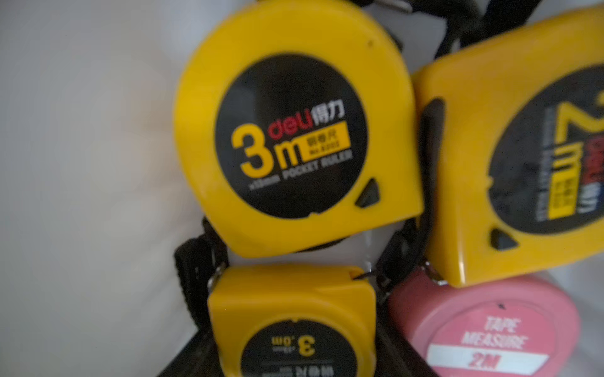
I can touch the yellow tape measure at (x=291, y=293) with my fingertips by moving 0.2 cm left, 3.1 cm up and 1.5 cm back.
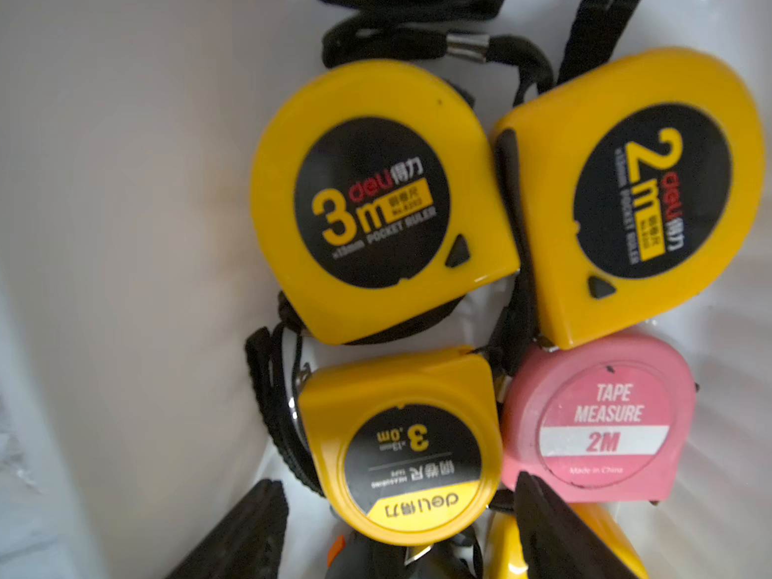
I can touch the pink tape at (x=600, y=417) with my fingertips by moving 6.1 cm right, 1.3 cm up and 1.4 cm forward.
